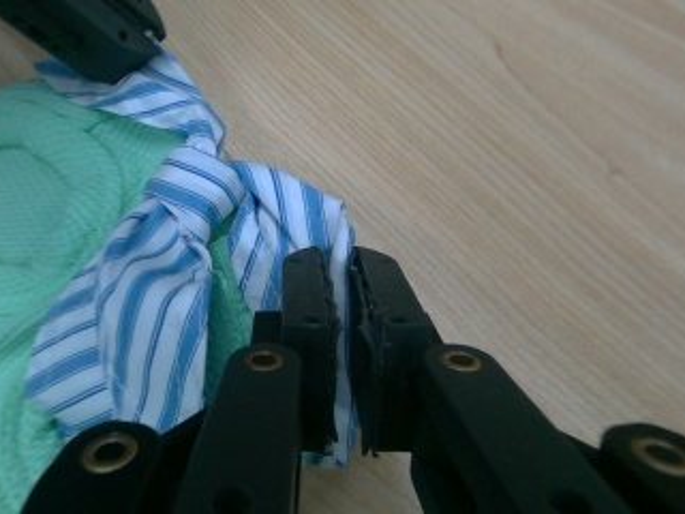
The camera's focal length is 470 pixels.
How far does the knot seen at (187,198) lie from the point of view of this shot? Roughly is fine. approx. 9 centimeters
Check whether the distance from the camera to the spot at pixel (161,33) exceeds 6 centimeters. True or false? true
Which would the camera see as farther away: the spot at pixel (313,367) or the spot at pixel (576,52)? the spot at pixel (576,52)
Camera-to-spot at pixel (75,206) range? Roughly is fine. approx. 12 centimeters
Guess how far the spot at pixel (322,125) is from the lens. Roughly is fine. approx. 15 centimeters
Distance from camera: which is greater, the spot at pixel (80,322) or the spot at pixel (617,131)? the spot at pixel (617,131)
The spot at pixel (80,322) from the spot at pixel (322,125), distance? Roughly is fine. approx. 10 centimeters
